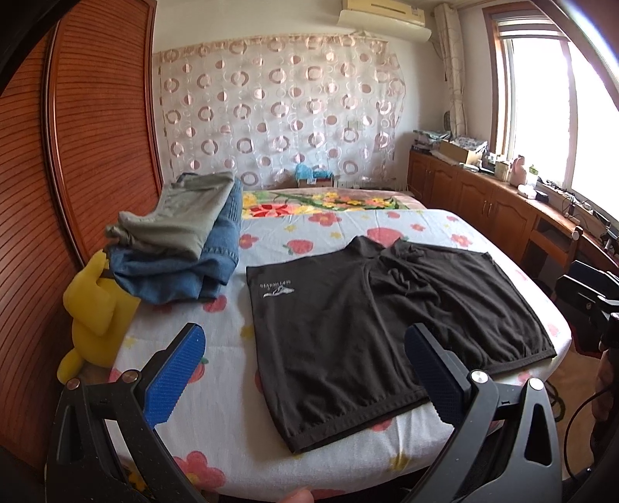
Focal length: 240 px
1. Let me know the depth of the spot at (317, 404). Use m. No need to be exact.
about 0.17 m
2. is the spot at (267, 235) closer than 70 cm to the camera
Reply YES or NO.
YES
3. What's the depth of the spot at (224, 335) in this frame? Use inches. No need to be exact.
about 9 in
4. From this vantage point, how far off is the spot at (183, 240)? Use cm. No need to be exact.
about 24 cm
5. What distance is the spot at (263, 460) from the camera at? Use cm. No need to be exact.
about 13 cm
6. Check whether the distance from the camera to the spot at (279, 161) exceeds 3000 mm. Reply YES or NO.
NO
